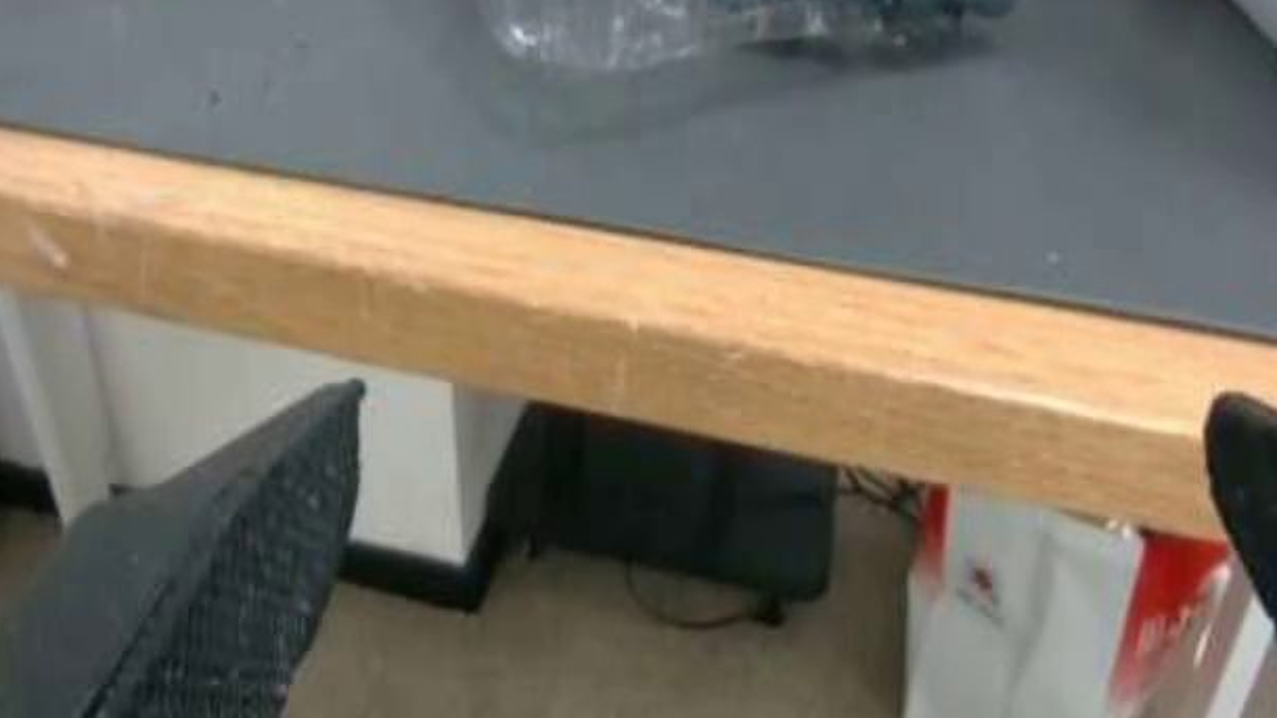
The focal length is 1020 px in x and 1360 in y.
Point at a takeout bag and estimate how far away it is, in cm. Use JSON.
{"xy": [1049, 614], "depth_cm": 106.2}
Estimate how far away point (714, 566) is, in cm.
131.3
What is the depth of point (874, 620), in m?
1.350
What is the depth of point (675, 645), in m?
1.299
